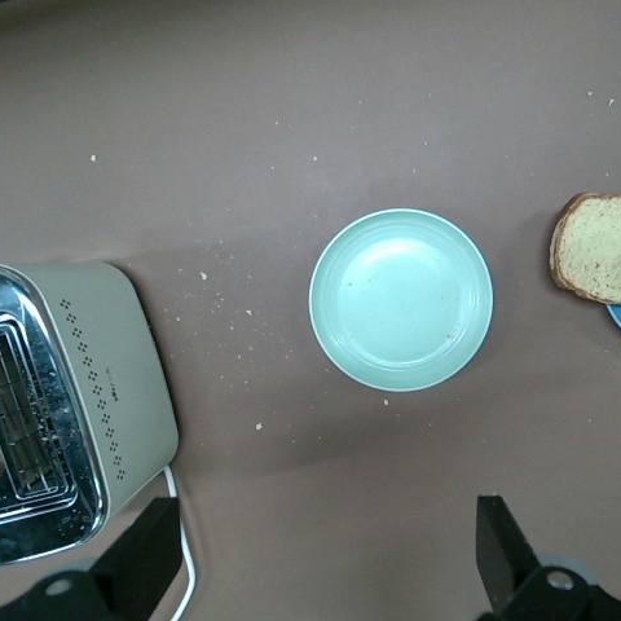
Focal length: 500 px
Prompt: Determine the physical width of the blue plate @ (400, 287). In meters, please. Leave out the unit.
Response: 0.197

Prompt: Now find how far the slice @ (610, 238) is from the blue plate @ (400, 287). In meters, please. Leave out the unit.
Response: 0.219

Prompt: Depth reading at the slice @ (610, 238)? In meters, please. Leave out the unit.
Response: 0.501

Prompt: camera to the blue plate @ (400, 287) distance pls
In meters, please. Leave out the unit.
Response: 0.558

